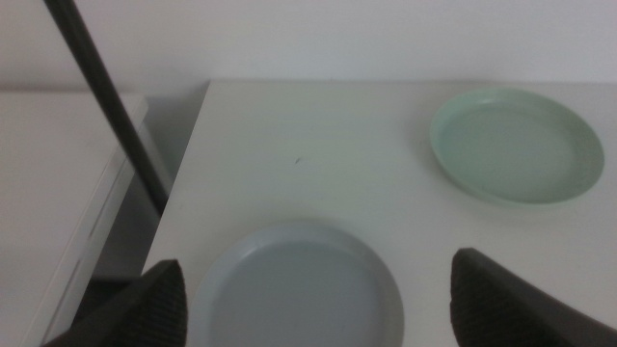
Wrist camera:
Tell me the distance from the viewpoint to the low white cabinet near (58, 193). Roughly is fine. 0.51m
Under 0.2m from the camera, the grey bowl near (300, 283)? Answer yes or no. no
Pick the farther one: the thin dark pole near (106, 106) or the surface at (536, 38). the surface at (536, 38)
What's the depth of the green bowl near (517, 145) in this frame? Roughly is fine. 0.53m
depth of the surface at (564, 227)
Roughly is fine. 0.45m
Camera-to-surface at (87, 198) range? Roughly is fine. 0.51m
